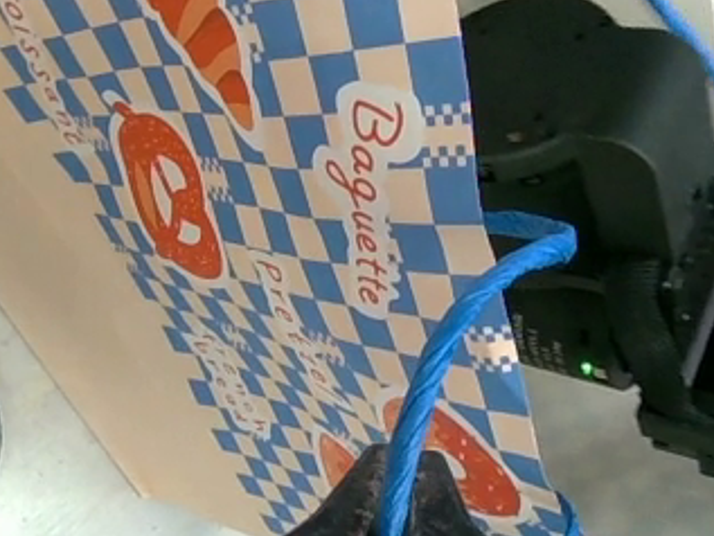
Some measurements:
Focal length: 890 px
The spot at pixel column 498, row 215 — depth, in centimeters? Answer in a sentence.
Along the camera's viewing axis, the spot at pixel column 498, row 215 is 21.2cm out.
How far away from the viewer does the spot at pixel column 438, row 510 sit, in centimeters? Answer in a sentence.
Seen from the camera, the spot at pixel column 438, row 510 lies at a depth of 10.9cm.
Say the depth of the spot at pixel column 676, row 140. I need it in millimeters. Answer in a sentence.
From where the picture was taken, the spot at pixel column 676, row 140 is about 199mm away.
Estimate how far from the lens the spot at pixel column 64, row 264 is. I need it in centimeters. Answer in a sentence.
The camera sees the spot at pixel column 64, row 264 at a depth of 32.0cm.
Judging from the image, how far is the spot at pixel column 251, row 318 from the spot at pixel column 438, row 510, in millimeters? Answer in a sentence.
The spot at pixel column 251, row 318 and the spot at pixel column 438, row 510 sit about 155mm from each other.
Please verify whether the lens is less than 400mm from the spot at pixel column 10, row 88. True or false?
True.
